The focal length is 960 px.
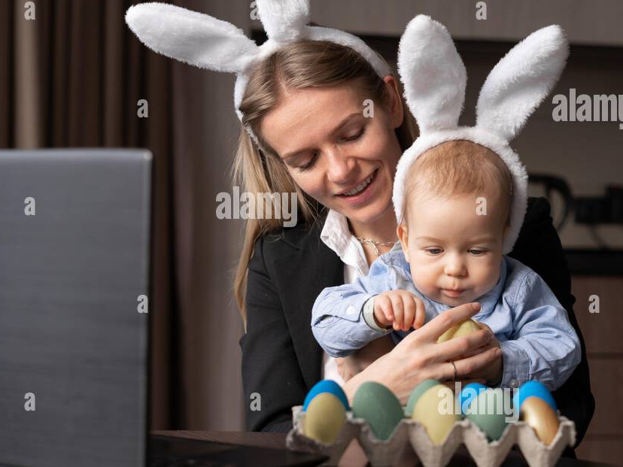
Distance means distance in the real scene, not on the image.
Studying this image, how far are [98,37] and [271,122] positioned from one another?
162cm

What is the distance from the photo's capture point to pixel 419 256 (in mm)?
1247

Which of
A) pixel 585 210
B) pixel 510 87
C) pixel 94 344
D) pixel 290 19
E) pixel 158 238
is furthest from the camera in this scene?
pixel 585 210

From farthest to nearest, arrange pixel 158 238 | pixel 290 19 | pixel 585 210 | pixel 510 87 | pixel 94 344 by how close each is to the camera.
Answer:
1. pixel 585 210
2. pixel 158 238
3. pixel 290 19
4. pixel 510 87
5. pixel 94 344

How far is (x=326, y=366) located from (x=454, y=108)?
52 cm

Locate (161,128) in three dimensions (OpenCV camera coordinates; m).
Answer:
(-0.48, -0.34, 3.08)

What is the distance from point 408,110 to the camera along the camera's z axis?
1632mm

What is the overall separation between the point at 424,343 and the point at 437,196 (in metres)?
0.20

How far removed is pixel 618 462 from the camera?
3.11 meters

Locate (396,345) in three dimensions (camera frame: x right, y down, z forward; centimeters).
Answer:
(11, 15, 126)

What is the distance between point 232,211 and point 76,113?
62cm

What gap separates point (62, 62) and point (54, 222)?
7.44 ft

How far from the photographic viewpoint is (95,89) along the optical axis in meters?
2.89

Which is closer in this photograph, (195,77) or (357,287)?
(357,287)

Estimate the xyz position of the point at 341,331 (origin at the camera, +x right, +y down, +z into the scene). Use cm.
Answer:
(4, 13, 129)

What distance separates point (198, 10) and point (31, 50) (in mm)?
658

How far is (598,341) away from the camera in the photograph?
3129mm

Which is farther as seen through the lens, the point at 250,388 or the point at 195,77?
the point at 195,77

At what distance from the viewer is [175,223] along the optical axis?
317 cm

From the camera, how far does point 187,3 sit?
3.16 m

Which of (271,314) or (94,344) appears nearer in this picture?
(94,344)

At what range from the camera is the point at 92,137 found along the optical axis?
288 centimetres

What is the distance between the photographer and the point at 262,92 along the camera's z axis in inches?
57.6
